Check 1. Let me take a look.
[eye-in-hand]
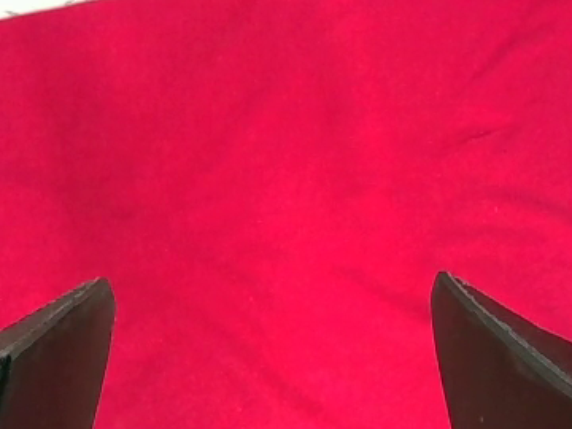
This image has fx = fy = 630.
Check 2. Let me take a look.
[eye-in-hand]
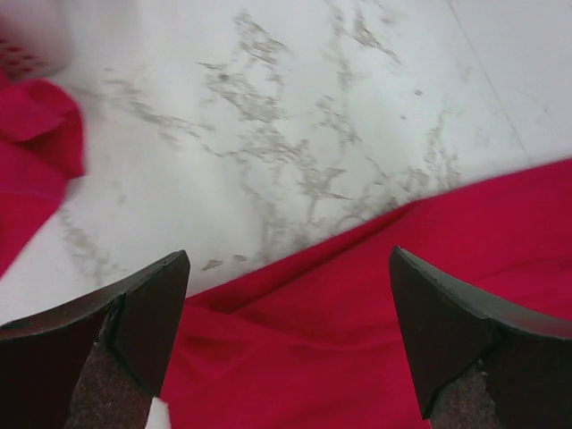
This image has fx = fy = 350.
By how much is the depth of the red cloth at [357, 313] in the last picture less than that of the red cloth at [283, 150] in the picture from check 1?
7.6 cm.
